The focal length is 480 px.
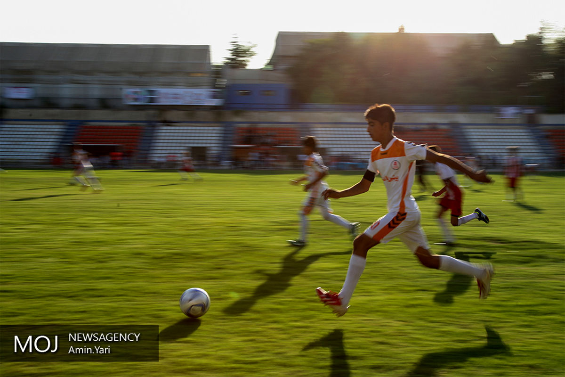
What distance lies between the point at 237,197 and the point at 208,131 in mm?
28819

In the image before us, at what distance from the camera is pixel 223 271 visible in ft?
23.2

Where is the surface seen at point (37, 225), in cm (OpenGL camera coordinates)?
(-552, -82, -1091)

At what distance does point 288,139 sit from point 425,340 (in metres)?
39.5

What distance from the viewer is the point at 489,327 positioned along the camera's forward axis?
4.93 m

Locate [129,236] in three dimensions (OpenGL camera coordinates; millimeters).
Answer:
(-3046, -953, -9641)

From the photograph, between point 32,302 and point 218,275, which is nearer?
point 32,302

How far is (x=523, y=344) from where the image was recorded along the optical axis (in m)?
4.52

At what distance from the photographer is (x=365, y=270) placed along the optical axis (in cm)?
725

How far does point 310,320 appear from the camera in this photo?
16.7 ft

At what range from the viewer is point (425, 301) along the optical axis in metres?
5.73

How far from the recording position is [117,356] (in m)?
4.25

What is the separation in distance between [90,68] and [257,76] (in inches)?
714

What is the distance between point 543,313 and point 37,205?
13817 mm

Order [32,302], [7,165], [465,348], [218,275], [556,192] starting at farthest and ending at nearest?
1. [7,165]
2. [556,192]
3. [218,275]
4. [32,302]
5. [465,348]

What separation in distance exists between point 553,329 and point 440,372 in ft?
5.66

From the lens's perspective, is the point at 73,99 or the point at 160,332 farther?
the point at 73,99

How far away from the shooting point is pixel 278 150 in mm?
42531

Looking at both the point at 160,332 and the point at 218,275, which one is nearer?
the point at 160,332

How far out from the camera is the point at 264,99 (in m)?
50.8

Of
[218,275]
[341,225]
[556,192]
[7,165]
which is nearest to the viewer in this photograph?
[218,275]

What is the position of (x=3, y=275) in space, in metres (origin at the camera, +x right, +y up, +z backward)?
(-3.84, -1.20, -6.65)

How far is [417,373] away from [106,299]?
142 inches
